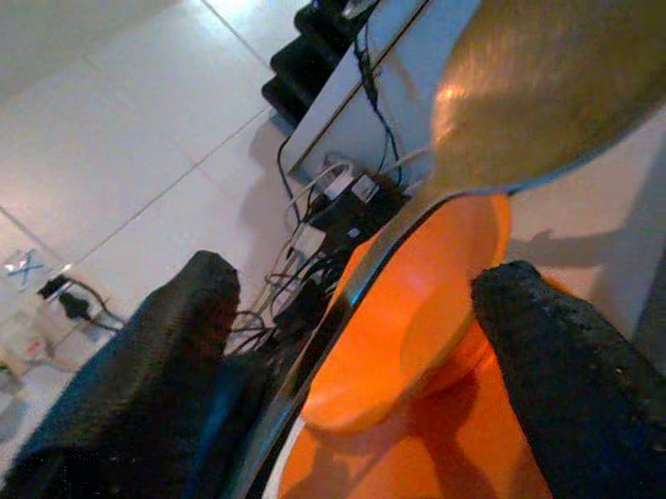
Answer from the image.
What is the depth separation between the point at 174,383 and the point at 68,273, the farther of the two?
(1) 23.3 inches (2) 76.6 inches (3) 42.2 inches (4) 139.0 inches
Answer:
(1) 23.3 inches
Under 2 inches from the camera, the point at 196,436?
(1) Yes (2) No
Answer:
(2) No
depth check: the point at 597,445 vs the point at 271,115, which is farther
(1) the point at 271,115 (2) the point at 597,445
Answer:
(1) the point at 271,115
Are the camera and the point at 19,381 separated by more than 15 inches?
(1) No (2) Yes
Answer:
(2) Yes
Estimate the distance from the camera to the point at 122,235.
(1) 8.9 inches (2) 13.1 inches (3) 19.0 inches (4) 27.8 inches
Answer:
(4) 27.8 inches
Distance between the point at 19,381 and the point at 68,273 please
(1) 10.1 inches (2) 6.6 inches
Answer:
(2) 6.6 inches
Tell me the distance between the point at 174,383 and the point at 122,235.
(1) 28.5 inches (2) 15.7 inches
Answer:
(1) 28.5 inches
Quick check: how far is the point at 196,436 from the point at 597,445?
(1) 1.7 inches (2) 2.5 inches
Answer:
(2) 2.5 inches
